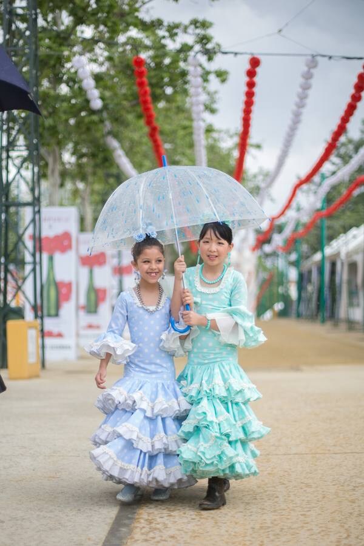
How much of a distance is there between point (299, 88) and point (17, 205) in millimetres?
4686

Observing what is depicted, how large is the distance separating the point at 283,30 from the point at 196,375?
30.8 ft

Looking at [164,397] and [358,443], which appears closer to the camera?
[164,397]

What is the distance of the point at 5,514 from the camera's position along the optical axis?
15.0 feet

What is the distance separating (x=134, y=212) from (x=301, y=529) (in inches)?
75.5

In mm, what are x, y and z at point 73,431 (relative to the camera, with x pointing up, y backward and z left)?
(-1296, -7398, 893)

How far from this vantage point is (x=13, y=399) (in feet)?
32.3

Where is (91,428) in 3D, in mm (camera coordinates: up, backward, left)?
(-1297, -7551, 759)

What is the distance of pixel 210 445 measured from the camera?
4.62 m

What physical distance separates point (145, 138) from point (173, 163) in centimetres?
221

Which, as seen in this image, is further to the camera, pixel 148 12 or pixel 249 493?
pixel 148 12

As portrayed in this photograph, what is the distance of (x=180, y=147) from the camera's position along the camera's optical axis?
91.9ft

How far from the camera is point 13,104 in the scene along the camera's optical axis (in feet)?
16.8

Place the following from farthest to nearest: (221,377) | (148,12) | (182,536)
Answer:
1. (148,12)
2. (221,377)
3. (182,536)

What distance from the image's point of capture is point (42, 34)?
17.5 m

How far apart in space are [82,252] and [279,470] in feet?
47.7

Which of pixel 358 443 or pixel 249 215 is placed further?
pixel 358 443

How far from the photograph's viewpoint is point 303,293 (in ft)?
161

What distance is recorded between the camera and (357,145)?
44250 mm

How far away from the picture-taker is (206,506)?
15.3ft

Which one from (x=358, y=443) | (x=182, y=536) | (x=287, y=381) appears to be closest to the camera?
(x=182, y=536)

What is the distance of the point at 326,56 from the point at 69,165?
1423 centimetres

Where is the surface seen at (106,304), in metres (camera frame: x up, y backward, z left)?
(-0.68, -19.59, 1.64)
